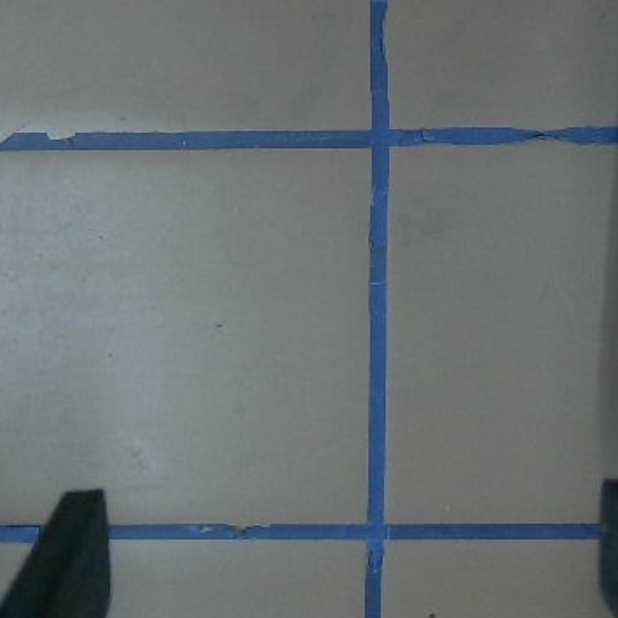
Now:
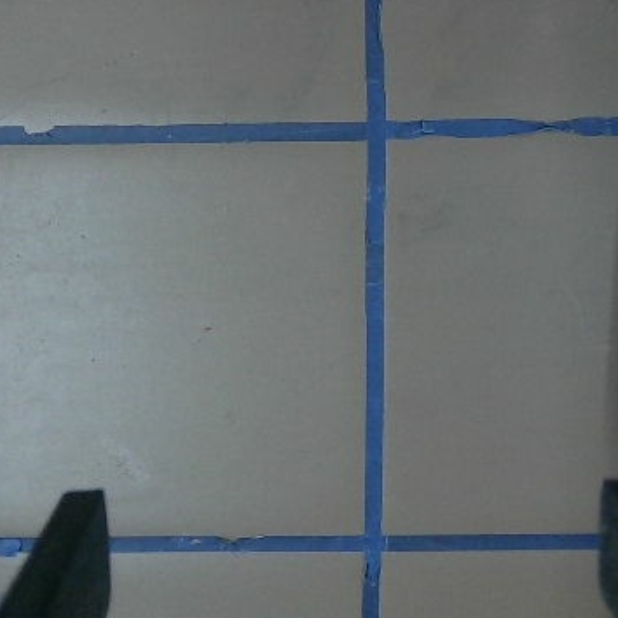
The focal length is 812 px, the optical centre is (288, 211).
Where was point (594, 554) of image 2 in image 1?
[591, 546]
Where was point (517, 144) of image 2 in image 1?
[513, 151]
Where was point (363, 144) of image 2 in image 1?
[368, 150]
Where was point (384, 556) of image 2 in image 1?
[387, 544]
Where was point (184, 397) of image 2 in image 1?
[196, 391]
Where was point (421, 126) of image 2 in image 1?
[422, 134]
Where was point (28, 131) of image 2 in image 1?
[51, 138]
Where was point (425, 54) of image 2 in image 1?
[426, 67]
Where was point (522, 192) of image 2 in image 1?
[518, 197]
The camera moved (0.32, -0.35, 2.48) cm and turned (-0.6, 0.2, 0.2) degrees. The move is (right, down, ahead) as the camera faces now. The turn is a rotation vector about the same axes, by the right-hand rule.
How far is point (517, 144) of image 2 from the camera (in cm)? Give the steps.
Same point in image 1: (513, 151)
Lens distortion: small
With the camera's turn undone = (513, 151) rotated by (0.6, -0.2, -0.2) degrees = (510, 142)
Disparity in x = 510 - 517 = -7 px, too small to triangulate
Depth by eye ~ 43.7 cm
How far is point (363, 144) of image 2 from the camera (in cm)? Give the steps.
Same point in image 1: (368, 150)
Lens distortion: small
With the camera's turn undone = (368, 150) rotated by (0.6, -0.2, -0.2) degrees = (365, 141)
Disparity in y = 141 - 144 = -3 px, too small to triangulate
Depth by eye ~ 43.8 cm
